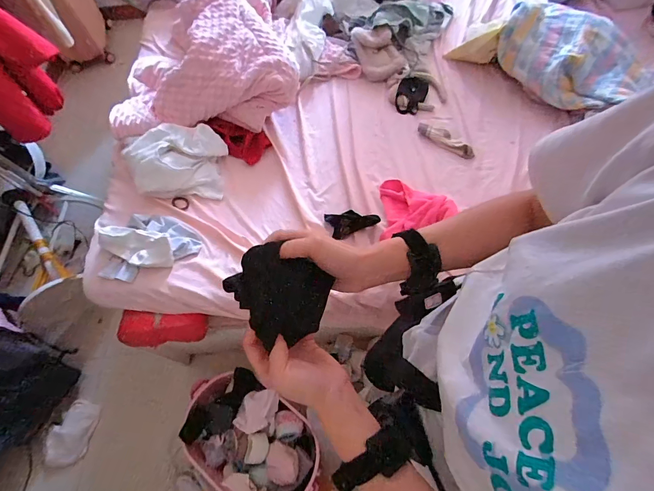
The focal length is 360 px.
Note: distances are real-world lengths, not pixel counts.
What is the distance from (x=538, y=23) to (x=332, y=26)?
2.258ft

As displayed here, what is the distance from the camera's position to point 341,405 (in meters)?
0.348

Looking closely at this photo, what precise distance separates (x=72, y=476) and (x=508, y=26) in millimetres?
2097

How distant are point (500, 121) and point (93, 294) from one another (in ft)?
4.055

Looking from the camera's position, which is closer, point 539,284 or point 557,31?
point 539,284

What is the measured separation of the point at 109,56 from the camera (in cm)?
232.3

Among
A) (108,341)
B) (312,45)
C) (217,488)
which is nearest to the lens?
(217,488)

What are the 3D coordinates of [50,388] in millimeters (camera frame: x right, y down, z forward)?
(-989, 512, 1273)

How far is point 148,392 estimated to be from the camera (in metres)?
1.405

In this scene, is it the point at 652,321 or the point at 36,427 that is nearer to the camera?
the point at 652,321

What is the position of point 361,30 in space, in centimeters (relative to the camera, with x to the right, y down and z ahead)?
(12.0, -73.8, 122.0)

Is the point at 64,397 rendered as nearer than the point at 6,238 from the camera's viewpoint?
Yes

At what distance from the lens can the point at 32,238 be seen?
154.9 centimetres

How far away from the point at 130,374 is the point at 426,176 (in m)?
1.336

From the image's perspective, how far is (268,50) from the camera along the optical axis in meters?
1.027

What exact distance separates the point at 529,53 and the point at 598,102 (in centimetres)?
25.3

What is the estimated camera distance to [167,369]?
1445 millimetres

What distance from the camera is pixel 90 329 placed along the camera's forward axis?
1.394 meters

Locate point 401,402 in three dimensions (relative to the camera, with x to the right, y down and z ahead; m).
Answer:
(0.081, 0.172, 0.391)

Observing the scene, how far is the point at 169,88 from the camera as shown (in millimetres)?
960

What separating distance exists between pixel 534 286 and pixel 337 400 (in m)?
0.208

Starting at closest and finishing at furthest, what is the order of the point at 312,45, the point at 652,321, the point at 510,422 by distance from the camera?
the point at 652,321
the point at 510,422
the point at 312,45

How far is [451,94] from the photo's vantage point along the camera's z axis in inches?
45.75
